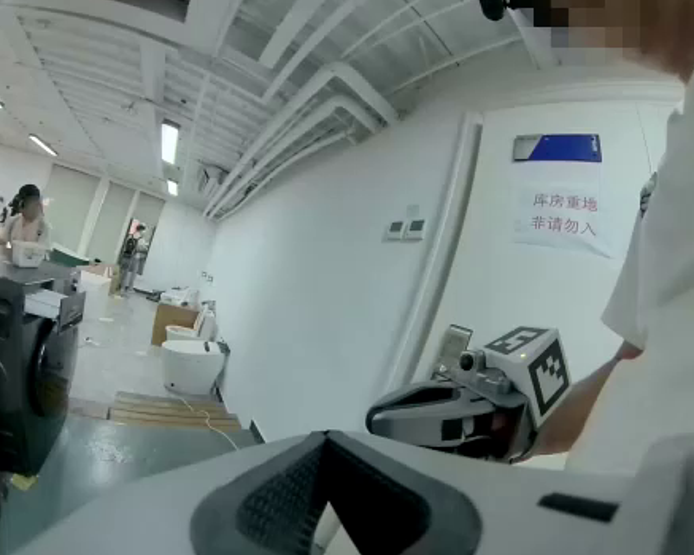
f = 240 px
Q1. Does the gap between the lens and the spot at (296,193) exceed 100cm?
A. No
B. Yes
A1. B. Yes

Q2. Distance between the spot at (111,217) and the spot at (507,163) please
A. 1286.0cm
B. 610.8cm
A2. B. 610.8cm

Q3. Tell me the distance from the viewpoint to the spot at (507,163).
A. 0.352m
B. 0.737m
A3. B. 0.737m

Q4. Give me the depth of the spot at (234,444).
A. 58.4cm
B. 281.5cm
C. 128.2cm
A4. C. 128.2cm

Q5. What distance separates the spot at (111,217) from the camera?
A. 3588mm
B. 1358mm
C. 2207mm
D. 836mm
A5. A. 3588mm

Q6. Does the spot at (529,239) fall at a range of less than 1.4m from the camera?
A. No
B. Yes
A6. B. Yes

